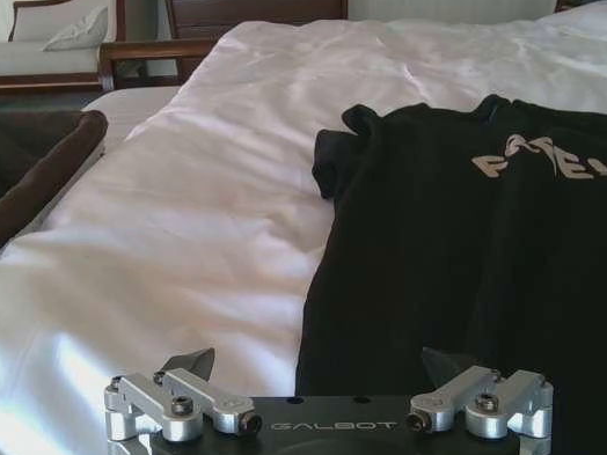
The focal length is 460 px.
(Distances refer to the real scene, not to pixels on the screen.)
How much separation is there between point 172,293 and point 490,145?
15.49 inches

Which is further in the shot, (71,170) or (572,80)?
(572,80)

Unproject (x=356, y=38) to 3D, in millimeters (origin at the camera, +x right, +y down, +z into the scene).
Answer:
(137, -491, 1217)

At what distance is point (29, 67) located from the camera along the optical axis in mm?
2743

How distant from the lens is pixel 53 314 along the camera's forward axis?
0.818 ft

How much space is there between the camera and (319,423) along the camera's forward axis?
0.124 metres

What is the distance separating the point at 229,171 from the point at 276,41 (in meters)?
0.911

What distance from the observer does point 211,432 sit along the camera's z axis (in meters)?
0.120

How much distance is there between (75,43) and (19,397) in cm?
307.1

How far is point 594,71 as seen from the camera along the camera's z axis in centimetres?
90.0

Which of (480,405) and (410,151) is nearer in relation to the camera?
(480,405)

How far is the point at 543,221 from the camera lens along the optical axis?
1.225ft

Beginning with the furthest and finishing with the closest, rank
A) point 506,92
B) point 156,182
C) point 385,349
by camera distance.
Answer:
1. point 506,92
2. point 156,182
3. point 385,349

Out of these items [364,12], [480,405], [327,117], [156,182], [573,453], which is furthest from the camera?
[364,12]

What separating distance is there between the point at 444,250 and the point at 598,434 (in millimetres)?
157

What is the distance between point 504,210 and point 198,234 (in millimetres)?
256

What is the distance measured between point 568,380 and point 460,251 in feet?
0.397

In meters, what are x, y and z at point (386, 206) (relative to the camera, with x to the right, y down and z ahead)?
(0.072, -0.018, 0.400)

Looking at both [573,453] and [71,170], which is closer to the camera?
[573,453]

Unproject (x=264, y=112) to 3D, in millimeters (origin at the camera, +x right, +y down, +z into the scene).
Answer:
(-57, -168, 679)

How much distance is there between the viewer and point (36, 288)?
27.1 cm

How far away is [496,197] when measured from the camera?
411 mm

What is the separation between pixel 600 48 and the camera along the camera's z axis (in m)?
1.097
